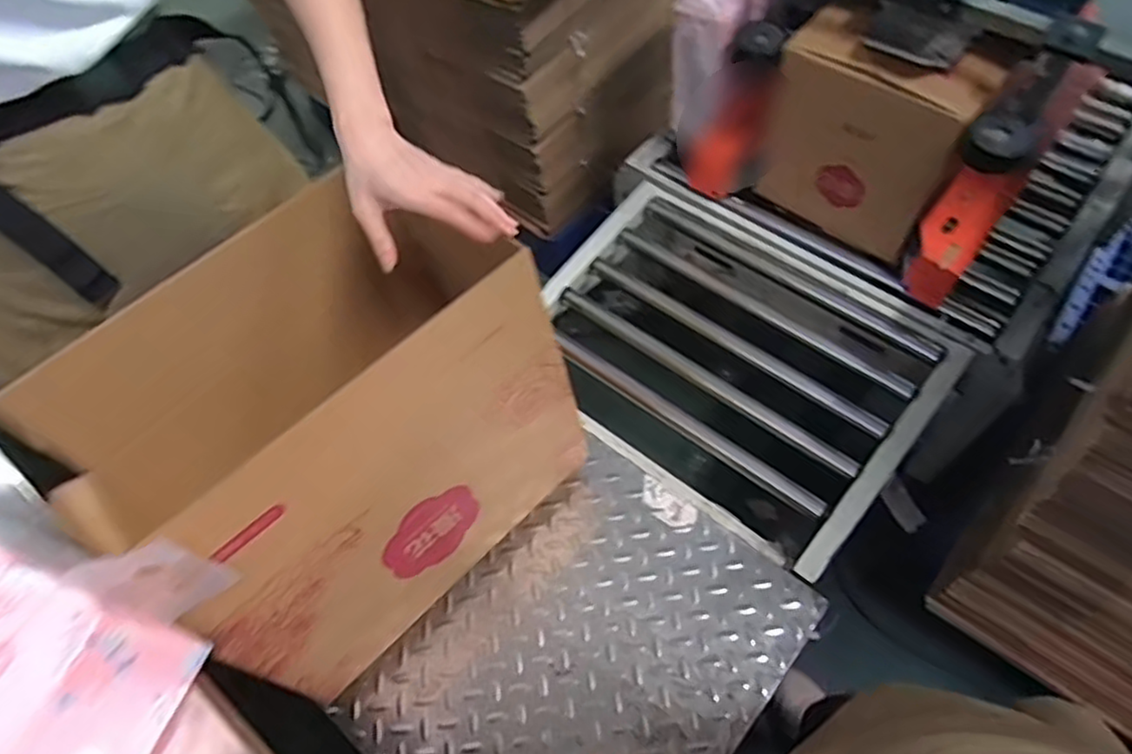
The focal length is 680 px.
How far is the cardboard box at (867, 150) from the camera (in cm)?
101.3
